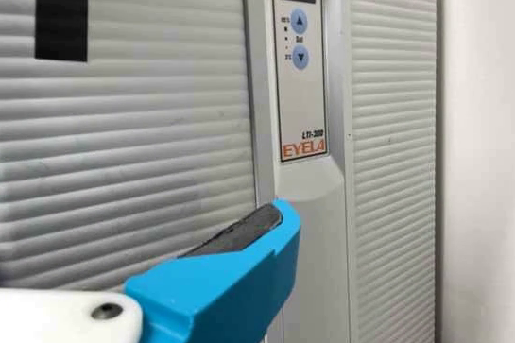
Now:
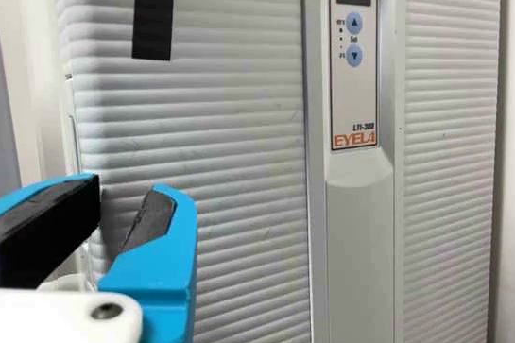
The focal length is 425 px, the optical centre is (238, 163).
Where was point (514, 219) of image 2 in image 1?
[456, 221]
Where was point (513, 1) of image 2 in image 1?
[449, 1]
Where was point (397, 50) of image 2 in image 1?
[343, 51]
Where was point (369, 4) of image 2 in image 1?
[313, 1]
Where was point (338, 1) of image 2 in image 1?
out of view
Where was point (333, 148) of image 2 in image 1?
[282, 159]
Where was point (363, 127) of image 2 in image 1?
[312, 134]
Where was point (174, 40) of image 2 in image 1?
[91, 36]
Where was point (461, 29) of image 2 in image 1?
[402, 29]
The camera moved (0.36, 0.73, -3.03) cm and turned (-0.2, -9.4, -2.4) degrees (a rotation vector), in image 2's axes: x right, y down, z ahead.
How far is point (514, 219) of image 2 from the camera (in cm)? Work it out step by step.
Same point in image 1: (456, 221)
Lens distortion: small
Corrected for the turn = (456, 221) rotated by (0.2, 9.4, 2.4) degrees = (550, 237)
Parallax in x = 550 - 514 = 36 px
Pixels from centre = 550 - 238 = 312 px
Depth = (focal length × move right - pixels from centre × move ahead) / parallax = (425 × 0.36 - 312 × (-3.03)) / 36 = (153 - (-945.36)) / 36 = 1098.36 / 36 = 30.5 cm
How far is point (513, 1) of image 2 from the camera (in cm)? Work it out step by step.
Same point in image 1: (449, 1)
Lens distortion: small
Corrected for the turn = (449, 1) rotated by (0.2, 9.4, 2.4) degrees = (553, -6)
Parallax in x = 553 - 513 = 40 px
Pixels from centre = 553 - 238 = 315 px
Depth = (focal length × move right - pixels from centre × move ahead) / parallax = (425 × 0.36 - 315 × (-3.03)) / 40 = (153 - (-954.45)) / 40 = 1107.45 / 40 = 27.7 cm
